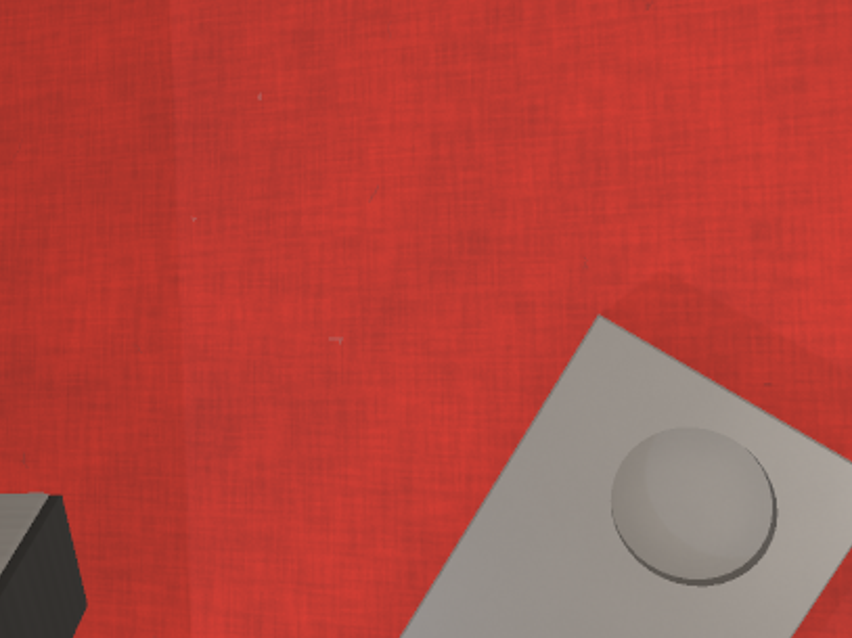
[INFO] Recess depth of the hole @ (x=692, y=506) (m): 0.005
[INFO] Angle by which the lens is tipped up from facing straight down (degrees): 13
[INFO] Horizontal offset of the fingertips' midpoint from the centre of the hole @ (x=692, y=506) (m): 0.031
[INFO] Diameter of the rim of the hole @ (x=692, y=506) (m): 0.032
